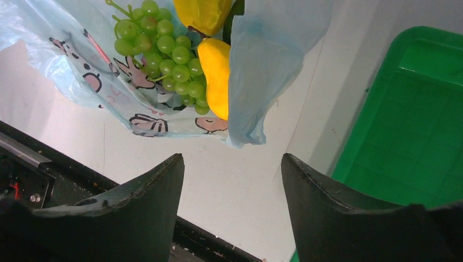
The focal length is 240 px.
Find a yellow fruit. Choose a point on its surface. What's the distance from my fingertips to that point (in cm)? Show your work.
Where the fingertips would meet: at (232, 159), depth ≈ 14.9 cm
Yellow fruit: at (203, 13), depth ≈ 23.3 cm
Forward = object depth − fingertip depth = 23.3 − 14.9 = 8.4 cm
Right of the fingertips ≈ -3.0 cm
Down from the fingertips ≈ -13.5 cm
Distance = √(forward² + right² + down²) = √(8.4² + (-3.0)² + (-13.5)²) = 16.2 cm
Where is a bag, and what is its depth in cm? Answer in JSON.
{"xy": [63, 27], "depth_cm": 19.4}
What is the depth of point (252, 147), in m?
0.287
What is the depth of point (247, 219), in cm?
29.0
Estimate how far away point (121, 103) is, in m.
0.243
